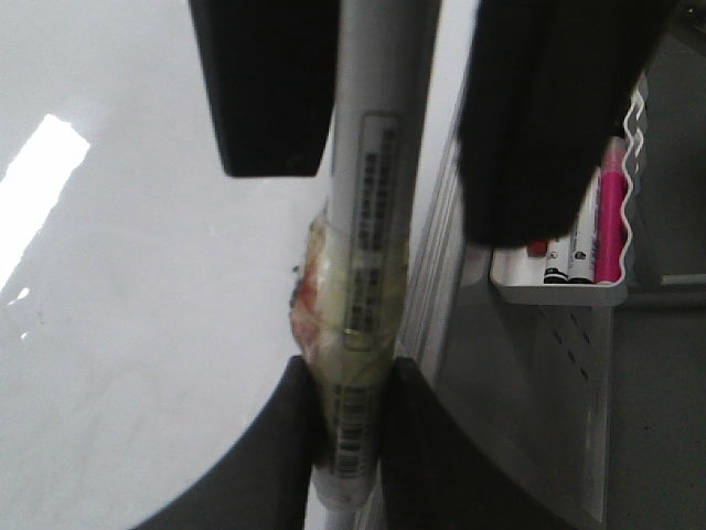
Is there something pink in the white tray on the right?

Yes, there is a bright pink, pen-shaped item in the tray.

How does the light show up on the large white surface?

It shows as a bright, glossy reflection on the left side.

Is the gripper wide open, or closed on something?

The gripper is closed on a pale, pen-like object.

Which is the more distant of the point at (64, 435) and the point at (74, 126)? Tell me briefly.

The point at (74, 126) is the more distant one.

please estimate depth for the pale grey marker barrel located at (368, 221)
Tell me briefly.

It's about 7.7 cm away.

